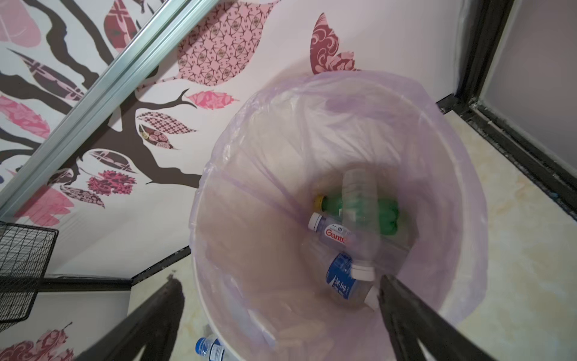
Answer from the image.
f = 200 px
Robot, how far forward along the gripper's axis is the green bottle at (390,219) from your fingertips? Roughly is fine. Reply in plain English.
The axial distance from the jaws to the green bottle at (390,219) is 0.23 meters.

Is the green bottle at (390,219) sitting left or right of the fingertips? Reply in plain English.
To line up with the green bottle at (390,219), the gripper must shift right.

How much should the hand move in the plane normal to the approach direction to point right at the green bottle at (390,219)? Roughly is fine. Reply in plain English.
Aligning the claw with the green bottle at (390,219) in gripper coordinates takes 0.20 meters right and 0.15 meters down.

